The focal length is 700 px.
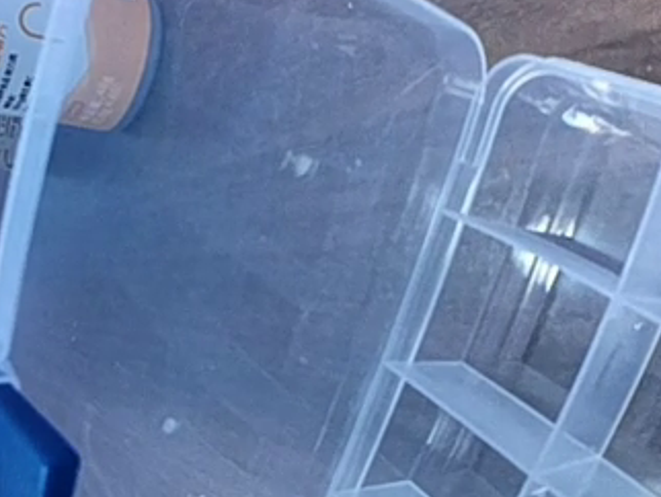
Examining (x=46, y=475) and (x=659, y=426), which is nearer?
(x=46, y=475)

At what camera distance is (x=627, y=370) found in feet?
0.32

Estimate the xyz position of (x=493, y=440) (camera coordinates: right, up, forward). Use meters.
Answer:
(0.027, -0.030, 0.107)

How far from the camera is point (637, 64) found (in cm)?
10.0

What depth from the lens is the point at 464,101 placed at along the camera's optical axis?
12.1cm

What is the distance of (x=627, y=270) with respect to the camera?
3.82 inches

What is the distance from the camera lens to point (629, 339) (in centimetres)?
9.6

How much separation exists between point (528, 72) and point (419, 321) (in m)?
0.05

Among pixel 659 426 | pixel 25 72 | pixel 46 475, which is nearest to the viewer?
pixel 46 475

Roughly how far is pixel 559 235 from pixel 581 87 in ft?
0.08

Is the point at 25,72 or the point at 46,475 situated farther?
the point at 25,72

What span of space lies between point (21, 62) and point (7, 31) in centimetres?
1.1

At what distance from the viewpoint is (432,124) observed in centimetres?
12.4

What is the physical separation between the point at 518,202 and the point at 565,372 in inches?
1.14

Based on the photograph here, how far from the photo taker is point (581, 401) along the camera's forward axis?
100mm

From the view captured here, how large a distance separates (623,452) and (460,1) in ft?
0.28

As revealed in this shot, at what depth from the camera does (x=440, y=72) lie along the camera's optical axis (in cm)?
12.3

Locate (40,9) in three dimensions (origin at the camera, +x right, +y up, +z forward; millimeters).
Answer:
(-84, 74, 188)

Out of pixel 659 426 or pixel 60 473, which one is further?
pixel 659 426

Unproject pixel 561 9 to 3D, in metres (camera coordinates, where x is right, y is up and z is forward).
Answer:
(0.040, 0.040, 0.110)

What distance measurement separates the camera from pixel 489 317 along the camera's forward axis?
11.6 cm

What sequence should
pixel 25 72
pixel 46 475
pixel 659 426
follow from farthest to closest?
pixel 25 72, pixel 659 426, pixel 46 475
